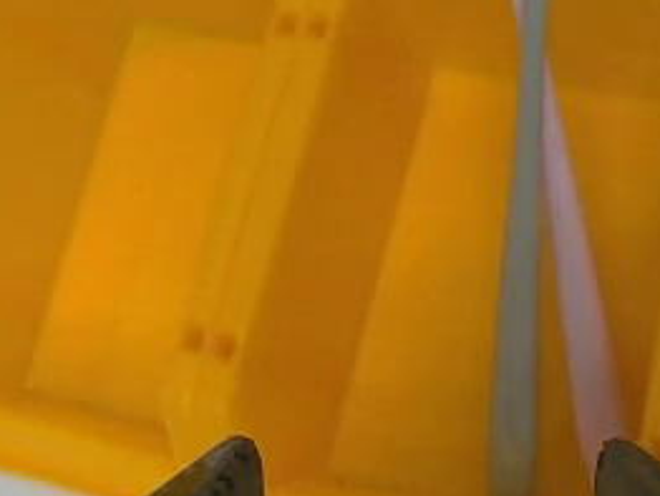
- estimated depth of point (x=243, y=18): 13.2 inches
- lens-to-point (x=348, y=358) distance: 12.3 inches
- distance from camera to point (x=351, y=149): 11.3 inches
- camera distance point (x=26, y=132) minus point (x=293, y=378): 2.5 inches
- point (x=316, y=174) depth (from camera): 10.7 inches
